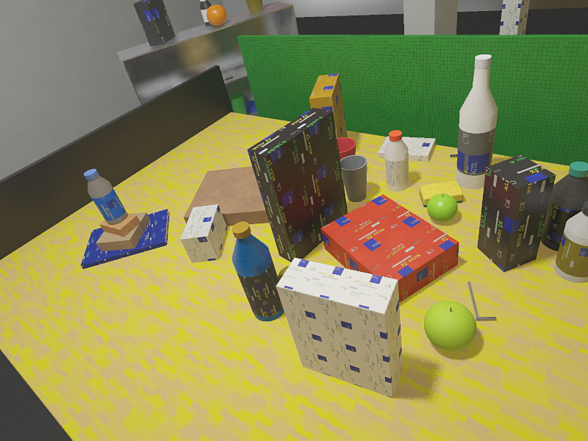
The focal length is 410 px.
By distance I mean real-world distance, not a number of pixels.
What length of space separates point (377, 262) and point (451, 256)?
0.14 meters

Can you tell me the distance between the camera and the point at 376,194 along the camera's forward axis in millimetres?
1035

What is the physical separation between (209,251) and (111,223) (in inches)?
11.53

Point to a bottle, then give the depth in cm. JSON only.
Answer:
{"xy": [105, 198], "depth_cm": 99.2}

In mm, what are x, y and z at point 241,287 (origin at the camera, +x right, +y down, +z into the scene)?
(-113, 145, 874)

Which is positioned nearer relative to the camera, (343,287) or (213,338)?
(343,287)

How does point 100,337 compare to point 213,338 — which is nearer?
point 213,338

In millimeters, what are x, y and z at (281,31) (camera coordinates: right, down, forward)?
(-60, -890, 1907)

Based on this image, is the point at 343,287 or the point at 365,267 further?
the point at 365,267

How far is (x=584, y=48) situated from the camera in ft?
3.11

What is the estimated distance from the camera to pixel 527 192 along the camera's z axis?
66.1 cm

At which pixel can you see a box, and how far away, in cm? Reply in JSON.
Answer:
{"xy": [204, 234], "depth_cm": 92.0}

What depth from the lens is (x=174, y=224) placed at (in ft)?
3.64

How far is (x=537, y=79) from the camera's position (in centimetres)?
104.6

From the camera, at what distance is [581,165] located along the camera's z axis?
0.70 meters

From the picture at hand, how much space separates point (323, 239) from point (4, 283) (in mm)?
840

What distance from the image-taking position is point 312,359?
66.3 cm

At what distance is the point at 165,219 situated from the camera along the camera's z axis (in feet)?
3.66

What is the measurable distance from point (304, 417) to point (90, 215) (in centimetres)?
93.7
